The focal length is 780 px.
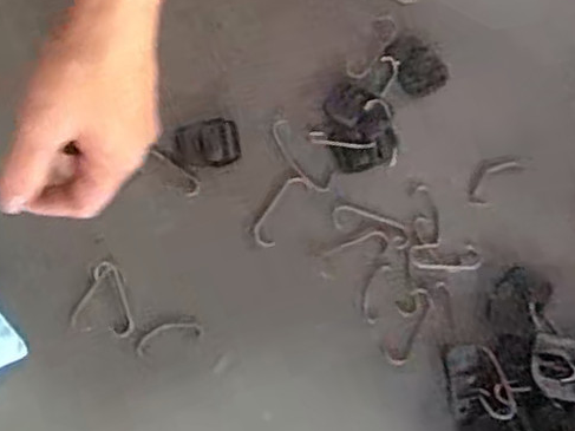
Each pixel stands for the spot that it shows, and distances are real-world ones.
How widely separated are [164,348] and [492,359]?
0.607 feet

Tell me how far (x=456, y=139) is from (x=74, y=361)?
260 mm

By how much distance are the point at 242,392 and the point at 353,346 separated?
0.225 feet

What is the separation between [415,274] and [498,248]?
0.05m

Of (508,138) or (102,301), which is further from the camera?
(508,138)

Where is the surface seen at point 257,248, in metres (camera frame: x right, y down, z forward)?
(-0.019, 0.019, 0.463)

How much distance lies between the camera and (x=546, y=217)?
19.45 inches

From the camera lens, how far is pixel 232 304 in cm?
45.8

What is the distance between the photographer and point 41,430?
0.43 meters

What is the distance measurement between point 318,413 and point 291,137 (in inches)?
6.20

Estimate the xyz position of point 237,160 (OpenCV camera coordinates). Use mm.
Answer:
(-30, -33, 462)

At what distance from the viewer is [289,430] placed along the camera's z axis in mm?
456

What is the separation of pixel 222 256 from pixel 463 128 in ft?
0.55

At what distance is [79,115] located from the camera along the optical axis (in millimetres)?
332

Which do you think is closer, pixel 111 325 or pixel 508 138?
pixel 111 325

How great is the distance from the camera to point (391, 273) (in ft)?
1.55

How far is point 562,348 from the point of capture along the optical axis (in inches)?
18.84

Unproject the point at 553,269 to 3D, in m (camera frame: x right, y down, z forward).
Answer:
(0.150, 0.029, 0.485)

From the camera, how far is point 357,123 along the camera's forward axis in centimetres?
47.1

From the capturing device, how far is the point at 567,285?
48.7 centimetres
